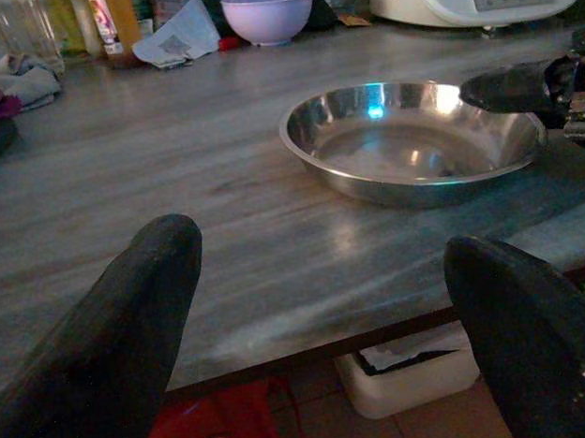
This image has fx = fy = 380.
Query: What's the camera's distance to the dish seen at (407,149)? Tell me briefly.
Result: 256 millimeters, roughly.
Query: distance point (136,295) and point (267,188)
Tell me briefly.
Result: Roughly 169 millimeters.
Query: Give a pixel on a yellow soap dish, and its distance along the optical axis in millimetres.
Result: This image doesn't seem to have a yellow soap dish in it.
